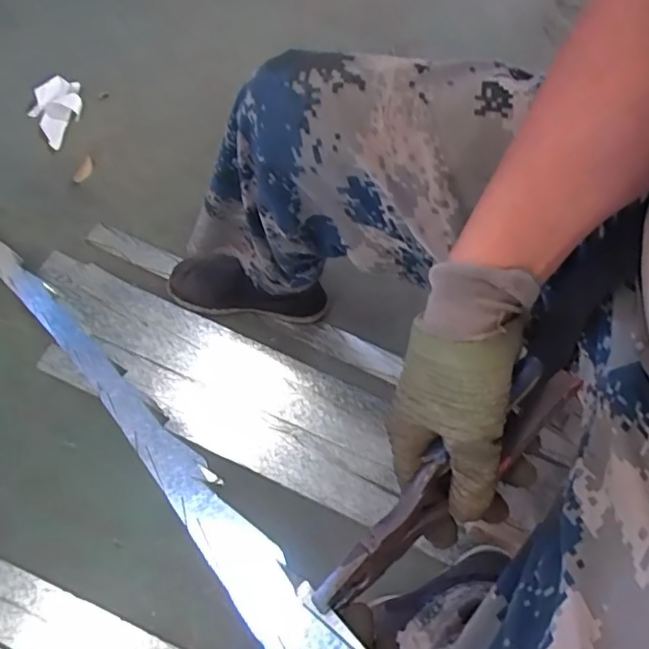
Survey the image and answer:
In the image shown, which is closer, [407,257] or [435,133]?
[435,133]

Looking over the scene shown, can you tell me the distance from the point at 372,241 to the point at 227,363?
441 millimetres

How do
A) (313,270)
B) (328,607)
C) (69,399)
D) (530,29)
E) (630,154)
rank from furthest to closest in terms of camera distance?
(530,29), (69,399), (313,270), (328,607), (630,154)

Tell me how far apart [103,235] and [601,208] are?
0.879 meters

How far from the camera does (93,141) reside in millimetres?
1084

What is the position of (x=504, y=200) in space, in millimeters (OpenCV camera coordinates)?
(101, -69, 311)

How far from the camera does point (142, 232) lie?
96.1 centimetres

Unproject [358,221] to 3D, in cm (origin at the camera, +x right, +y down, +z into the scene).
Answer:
(3.0, -8.9, 47.9)

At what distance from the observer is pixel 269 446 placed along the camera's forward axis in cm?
80.5

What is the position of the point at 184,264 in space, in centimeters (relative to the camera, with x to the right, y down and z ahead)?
(-23.1, -9.9, 91.5)

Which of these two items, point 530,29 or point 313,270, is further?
point 530,29

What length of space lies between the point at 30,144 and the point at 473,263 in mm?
1093

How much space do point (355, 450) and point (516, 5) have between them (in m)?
0.919

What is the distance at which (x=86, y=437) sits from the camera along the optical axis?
82.0cm

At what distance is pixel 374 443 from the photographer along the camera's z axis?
0.802 m

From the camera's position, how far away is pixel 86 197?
41.68 inches

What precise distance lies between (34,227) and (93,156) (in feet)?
0.611

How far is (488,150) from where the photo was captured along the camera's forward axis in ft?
1.330

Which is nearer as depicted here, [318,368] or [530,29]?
[318,368]

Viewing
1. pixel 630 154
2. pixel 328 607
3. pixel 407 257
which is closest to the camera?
pixel 630 154

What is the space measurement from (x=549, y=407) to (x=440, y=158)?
194mm

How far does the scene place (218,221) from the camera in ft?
2.288

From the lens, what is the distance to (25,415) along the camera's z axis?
34.34 inches
